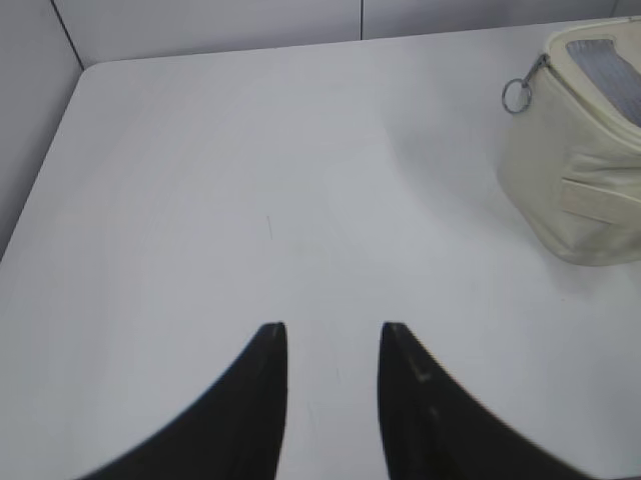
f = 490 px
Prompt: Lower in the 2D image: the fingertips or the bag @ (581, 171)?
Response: the fingertips

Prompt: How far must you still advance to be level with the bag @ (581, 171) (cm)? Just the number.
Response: 24.8

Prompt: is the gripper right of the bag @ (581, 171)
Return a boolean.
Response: false

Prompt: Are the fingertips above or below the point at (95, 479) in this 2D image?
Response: above

